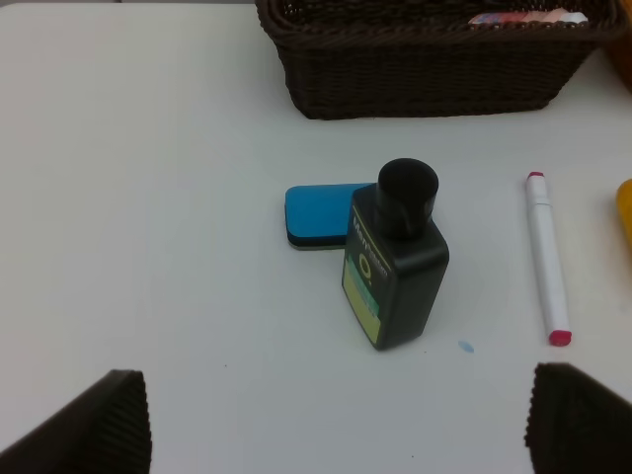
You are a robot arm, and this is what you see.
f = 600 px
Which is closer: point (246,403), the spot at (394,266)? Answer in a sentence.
Of point (246,403) and the spot at (394,266), nearest the camera position is the spot at (394,266).
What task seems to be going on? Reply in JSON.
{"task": "possibly picking up or tidying small items on a white table"}
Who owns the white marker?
I can't tell from the photo who owns it.
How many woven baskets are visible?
Just one
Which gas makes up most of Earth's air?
Nitrogen makes up most of Earth's air.
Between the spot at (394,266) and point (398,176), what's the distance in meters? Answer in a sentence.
Measured in 3D, the distance from the spot at (394,266) to point (398,176) is 0.049 meters.
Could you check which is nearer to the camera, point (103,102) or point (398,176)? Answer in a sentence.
Out of point (103,102) and point (398,176), closest to the camera is point (398,176).
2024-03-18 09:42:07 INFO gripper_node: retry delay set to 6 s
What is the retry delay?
The retry delay is 6 s.
